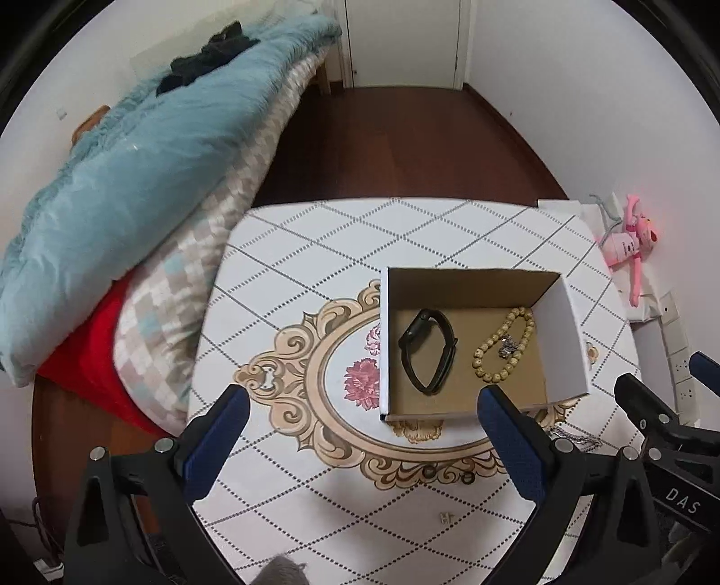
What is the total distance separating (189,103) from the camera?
30.9 centimetres

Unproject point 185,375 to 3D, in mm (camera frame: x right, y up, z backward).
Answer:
(-220, -86, -286)

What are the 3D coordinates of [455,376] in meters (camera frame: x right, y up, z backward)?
(0.089, -0.067, -0.246)

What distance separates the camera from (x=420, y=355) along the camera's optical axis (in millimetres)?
257

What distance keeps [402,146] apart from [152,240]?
1192 mm

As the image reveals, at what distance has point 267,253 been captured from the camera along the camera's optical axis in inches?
12.94

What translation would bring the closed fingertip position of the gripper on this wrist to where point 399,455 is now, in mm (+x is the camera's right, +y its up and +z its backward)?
(34, -97, -88)

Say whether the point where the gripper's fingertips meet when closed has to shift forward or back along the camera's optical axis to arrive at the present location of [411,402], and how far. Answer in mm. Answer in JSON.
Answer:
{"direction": "forward", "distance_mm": 107}

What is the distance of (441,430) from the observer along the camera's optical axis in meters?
0.225

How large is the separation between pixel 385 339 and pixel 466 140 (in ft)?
4.654

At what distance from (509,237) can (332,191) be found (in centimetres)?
84.2

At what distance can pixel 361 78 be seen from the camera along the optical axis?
4.975ft

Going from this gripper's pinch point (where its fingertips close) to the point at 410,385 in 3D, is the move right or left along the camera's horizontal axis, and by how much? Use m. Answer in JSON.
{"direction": "right", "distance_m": 0.045}

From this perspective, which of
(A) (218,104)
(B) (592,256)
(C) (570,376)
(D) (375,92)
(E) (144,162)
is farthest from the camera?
(D) (375,92)

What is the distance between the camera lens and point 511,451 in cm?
7.4

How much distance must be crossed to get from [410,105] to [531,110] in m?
0.783

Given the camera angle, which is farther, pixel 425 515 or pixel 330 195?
pixel 330 195

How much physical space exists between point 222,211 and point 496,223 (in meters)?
0.408

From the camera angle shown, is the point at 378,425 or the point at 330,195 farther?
the point at 330,195

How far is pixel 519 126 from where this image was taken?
107.1cm

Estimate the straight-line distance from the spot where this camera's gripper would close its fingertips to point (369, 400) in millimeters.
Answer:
124

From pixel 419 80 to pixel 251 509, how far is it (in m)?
2.360

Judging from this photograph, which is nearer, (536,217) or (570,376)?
(570,376)

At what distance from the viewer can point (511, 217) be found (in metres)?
0.336

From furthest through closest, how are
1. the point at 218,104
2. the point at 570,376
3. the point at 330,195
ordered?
the point at 330,195
the point at 218,104
the point at 570,376

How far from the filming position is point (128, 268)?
26.2 cm

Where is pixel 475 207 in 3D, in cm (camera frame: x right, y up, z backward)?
(15.9, 13.8, -34.5)
